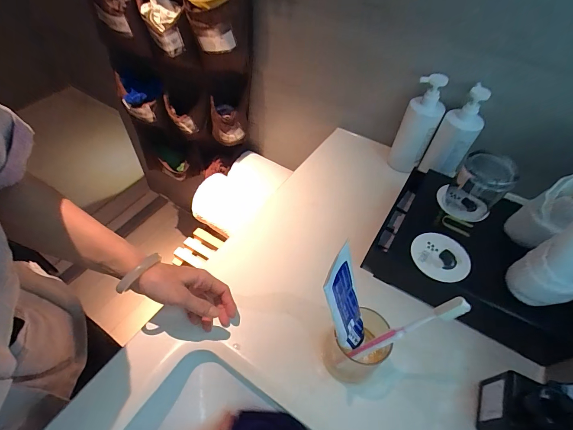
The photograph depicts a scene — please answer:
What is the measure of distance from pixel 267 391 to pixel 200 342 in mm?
114

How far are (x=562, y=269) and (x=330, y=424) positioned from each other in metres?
0.34

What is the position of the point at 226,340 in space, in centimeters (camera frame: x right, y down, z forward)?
(-8.7, 18.1, 43.2)

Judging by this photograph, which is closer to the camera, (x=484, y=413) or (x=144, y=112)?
(x=484, y=413)

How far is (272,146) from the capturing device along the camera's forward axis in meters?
0.96

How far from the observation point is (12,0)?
1.13 metres

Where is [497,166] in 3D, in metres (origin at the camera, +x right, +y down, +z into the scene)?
(0.304, -0.069, 0.455)

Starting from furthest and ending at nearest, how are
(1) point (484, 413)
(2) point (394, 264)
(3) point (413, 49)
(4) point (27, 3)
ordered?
(4) point (27, 3) > (3) point (413, 49) > (2) point (394, 264) > (1) point (484, 413)

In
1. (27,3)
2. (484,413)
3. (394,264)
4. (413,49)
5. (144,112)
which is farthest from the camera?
(27,3)

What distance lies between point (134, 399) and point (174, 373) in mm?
65

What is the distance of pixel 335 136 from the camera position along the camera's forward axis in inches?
28.68

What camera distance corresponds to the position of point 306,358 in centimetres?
42.9

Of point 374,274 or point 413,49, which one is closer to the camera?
point 374,274

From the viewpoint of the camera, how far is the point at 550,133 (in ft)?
1.76

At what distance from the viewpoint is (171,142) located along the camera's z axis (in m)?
1.01

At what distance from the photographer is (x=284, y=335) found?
449 mm

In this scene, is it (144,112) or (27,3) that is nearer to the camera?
(144,112)

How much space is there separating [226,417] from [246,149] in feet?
2.39

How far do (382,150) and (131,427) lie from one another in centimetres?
68.6

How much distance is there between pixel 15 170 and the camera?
314mm

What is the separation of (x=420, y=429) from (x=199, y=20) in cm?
80.6

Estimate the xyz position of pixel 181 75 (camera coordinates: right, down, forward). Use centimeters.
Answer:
(-27.4, -36.3, 81.4)

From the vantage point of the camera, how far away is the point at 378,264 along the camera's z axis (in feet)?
1.66
